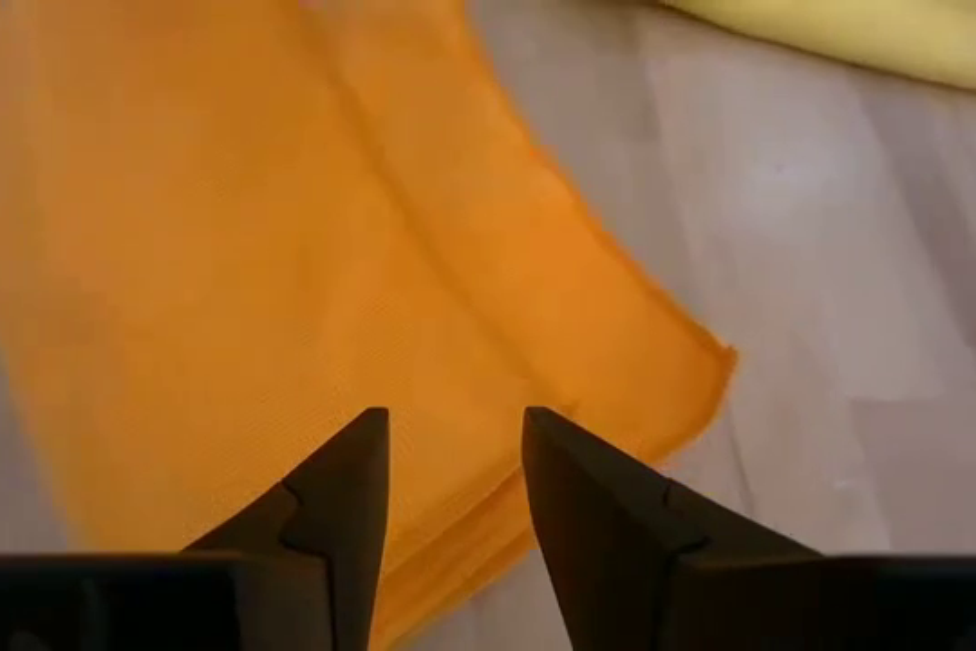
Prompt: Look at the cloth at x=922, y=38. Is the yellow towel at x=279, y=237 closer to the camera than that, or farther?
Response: closer

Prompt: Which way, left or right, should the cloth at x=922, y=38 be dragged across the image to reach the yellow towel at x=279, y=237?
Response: left

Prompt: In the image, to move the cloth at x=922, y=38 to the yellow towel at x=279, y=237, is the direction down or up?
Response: down

